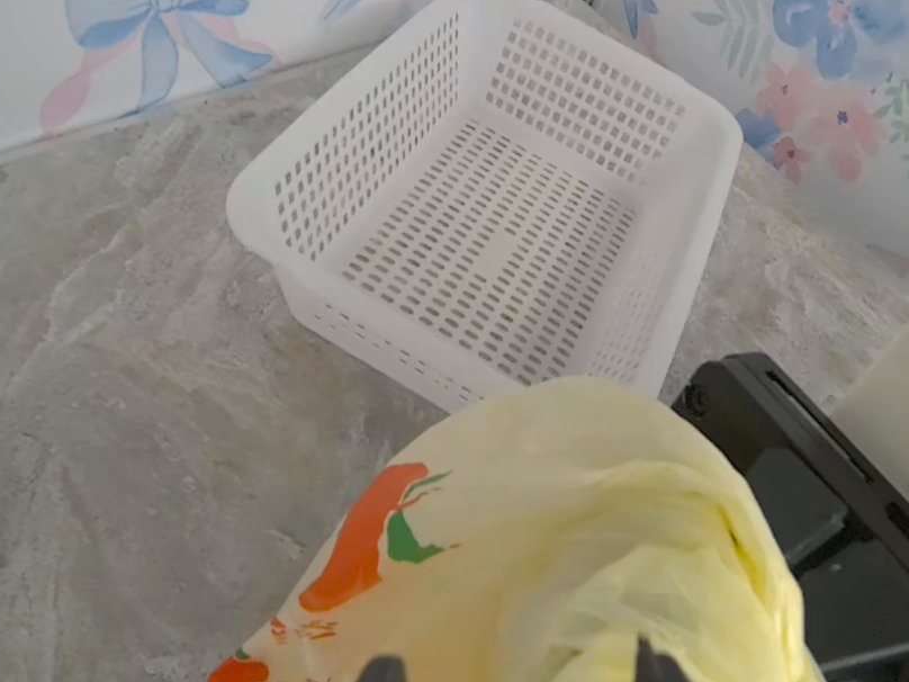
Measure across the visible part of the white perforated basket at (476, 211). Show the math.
Actual size ≈ 26.5 cm
Opposite edges: (318, 100), (685, 316)
Size in the image = √((685 − 318)² + (316 − 100)²) = 426 px
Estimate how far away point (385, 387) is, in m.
0.495
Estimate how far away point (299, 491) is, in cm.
43.9
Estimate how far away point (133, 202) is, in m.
0.528
